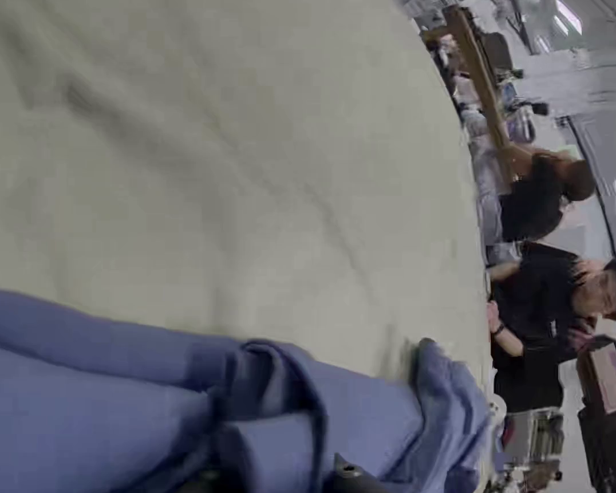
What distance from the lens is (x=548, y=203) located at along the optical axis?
4.349 ft

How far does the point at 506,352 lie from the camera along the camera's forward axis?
1.057 m

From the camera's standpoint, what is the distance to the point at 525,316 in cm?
106.9

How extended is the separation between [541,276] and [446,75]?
14.905ft

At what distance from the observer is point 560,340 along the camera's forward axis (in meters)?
0.978

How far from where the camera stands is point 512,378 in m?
1.018

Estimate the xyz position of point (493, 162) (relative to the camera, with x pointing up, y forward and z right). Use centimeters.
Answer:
(49.3, 160.8, 101.7)

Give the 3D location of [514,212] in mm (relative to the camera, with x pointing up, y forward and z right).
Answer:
(204, 1404, 1000)

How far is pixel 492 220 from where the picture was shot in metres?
1.438

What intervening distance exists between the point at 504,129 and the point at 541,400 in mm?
1273

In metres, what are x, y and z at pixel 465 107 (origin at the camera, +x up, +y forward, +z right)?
(1.832, 3.705, 2.006)

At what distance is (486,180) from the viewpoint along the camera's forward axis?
1540 millimetres

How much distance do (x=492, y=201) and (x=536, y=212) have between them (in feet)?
0.753

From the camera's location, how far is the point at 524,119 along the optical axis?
168.2 centimetres

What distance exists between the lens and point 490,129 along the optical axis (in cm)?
149.8
